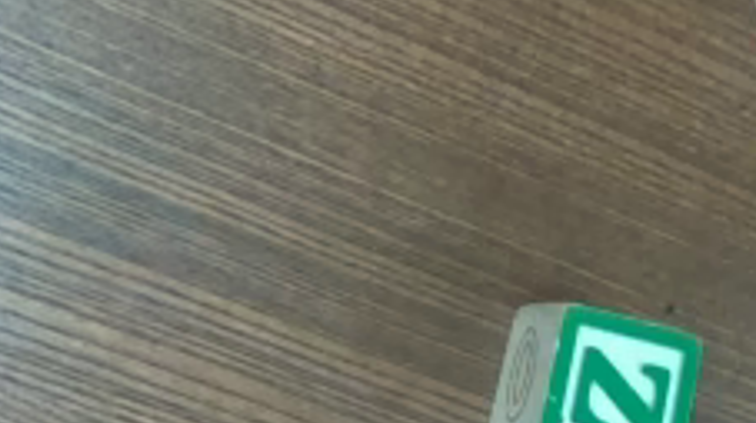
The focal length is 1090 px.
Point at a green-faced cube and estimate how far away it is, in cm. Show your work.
Location: (594, 391)
Endpoints: (505, 367), (686, 413)
Apparent span = √((686 − 505)² + (413 − 367)²) = 187 px
Actual span ≈ 3.8 cm
Depth = focal length × actual span ÷ apparent span = 1090 × 3.8 ÷ 187 = 22.1 cm
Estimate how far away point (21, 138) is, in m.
0.227
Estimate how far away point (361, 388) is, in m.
0.231
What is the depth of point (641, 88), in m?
0.257
